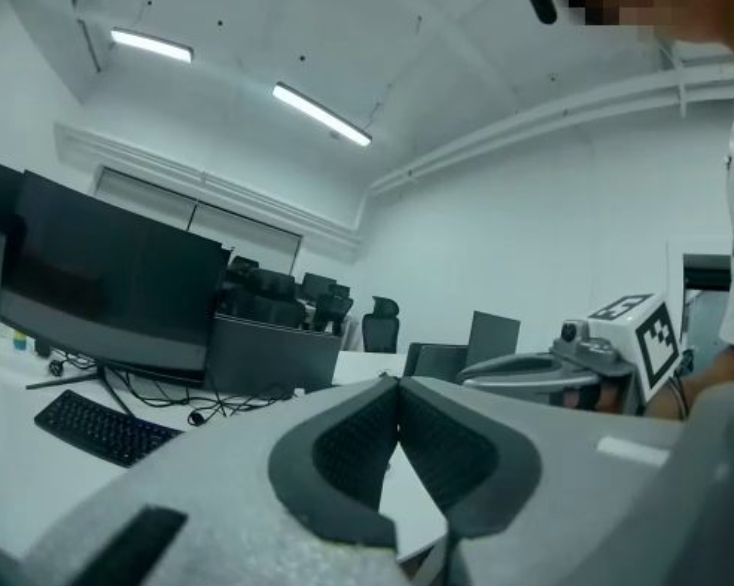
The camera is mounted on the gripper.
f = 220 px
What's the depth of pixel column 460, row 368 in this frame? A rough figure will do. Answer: 1.2 metres.
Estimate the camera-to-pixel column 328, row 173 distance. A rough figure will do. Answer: I'd say 3.3 metres.
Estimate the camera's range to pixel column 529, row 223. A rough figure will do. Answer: 1.6 metres from the camera.
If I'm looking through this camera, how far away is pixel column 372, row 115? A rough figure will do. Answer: The camera is 2.4 metres from pixel column 372, row 115.
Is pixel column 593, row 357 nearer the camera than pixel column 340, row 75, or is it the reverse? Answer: Pixel column 593, row 357, I think.
